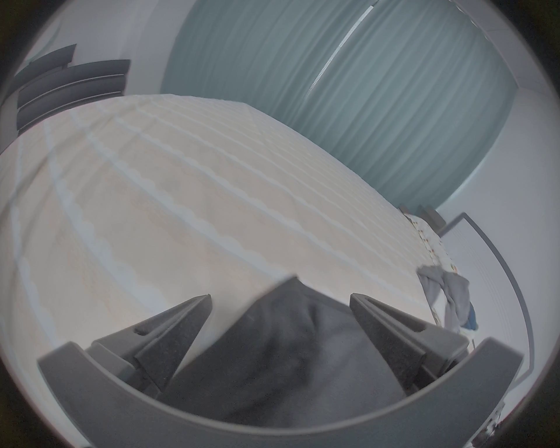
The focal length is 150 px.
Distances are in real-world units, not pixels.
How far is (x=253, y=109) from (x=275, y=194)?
2.820 ft

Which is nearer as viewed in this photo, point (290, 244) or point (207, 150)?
point (290, 244)

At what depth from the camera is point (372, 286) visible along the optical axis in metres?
0.201

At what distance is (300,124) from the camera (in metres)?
1.099

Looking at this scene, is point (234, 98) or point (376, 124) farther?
point (234, 98)

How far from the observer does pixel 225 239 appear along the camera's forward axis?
13.7cm

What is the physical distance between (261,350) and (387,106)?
149.6 centimetres

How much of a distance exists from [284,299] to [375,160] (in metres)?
1.399

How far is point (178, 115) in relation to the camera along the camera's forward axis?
27.8 centimetres

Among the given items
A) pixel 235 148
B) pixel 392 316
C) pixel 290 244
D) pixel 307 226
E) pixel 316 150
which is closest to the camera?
pixel 392 316

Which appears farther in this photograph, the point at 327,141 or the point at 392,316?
the point at 327,141

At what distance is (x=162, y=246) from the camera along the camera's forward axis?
102 millimetres

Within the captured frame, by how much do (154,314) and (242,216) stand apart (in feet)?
0.405

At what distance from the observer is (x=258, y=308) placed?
0.104m

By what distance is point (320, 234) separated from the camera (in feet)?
0.719

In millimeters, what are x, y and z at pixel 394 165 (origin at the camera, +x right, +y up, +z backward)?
(995, 498, -1055)

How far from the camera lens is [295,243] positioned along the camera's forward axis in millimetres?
181

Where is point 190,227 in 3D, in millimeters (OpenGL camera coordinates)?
(-81, -4, -126)

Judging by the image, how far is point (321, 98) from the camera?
3.072ft

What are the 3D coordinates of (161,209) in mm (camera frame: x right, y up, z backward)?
(-111, 13, -121)

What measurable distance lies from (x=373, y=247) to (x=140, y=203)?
0.385 m

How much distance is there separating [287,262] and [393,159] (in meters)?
1.425

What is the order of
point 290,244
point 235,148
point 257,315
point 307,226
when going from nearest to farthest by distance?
point 257,315, point 290,244, point 307,226, point 235,148
